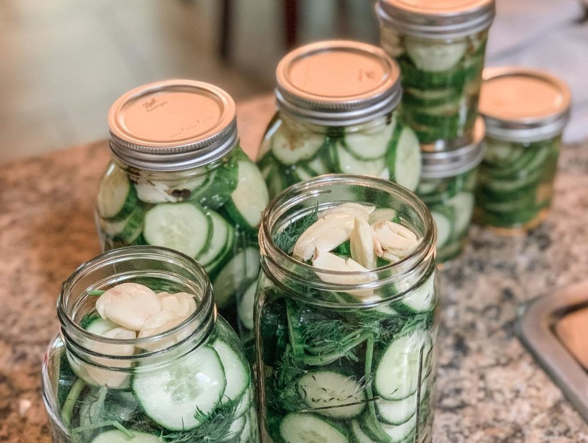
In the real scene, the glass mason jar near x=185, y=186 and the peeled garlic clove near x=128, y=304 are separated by 93 mm, point to point.
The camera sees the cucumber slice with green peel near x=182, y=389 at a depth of 478 mm.
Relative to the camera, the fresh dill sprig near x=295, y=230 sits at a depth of 531 mm.
